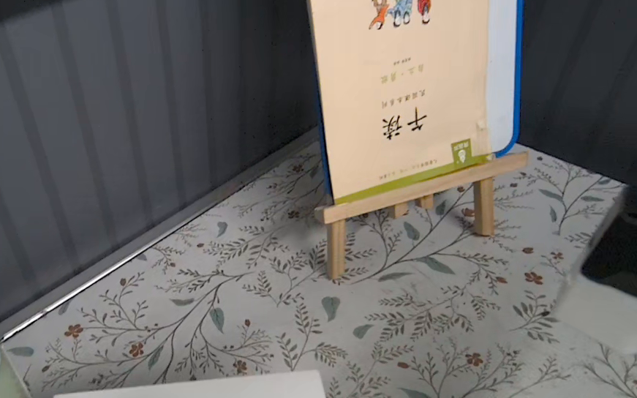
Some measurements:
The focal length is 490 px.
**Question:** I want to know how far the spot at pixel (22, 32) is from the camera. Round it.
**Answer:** 16 in

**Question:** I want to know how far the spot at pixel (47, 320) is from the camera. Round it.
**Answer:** 18 in

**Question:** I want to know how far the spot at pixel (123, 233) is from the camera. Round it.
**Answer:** 23 in

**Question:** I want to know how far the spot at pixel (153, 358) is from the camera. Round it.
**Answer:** 18 in

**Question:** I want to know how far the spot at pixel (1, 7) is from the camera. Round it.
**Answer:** 15 in

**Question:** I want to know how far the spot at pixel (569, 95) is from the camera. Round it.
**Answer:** 30 in

